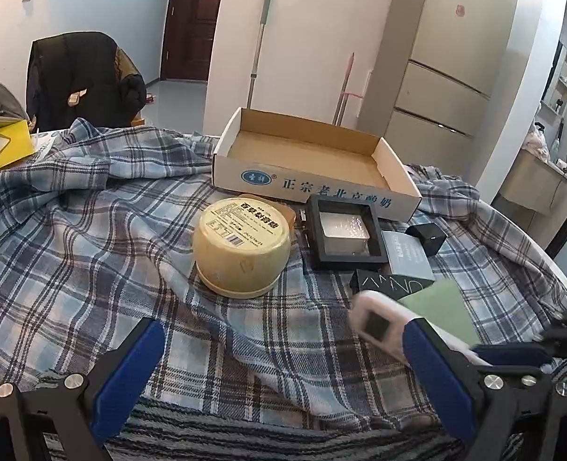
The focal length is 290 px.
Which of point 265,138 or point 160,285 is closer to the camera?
point 160,285

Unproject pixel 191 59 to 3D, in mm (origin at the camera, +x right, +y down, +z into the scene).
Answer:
(-1322, -2464, 3469)

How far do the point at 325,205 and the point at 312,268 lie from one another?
0.064 meters

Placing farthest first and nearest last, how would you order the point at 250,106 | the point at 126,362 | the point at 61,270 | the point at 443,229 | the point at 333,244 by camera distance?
1. the point at 250,106
2. the point at 443,229
3. the point at 333,244
4. the point at 61,270
5. the point at 126,362

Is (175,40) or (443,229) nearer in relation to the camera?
(443,229)

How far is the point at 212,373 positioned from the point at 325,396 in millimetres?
70

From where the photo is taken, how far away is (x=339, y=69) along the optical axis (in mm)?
1470

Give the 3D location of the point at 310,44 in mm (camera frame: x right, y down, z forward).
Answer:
(151, -1048, 1381)

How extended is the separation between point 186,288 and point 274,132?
330mm

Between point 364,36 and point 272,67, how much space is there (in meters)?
0.574

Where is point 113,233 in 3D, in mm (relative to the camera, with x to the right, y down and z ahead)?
(-151, 2, 225)

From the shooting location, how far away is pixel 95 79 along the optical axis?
990 mm

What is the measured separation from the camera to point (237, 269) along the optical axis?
0.185m

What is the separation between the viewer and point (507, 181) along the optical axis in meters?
1.508

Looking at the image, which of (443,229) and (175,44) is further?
(175,44)

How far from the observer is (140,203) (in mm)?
272

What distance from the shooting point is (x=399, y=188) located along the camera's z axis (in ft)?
1.195

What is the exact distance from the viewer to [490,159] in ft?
4.532

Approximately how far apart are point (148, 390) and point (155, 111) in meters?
2.974

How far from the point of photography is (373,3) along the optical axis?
1206 millimetres

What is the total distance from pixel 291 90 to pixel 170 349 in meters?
1.652

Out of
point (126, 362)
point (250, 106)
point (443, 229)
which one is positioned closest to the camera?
point (126, 362)

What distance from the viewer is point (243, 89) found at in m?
1.534
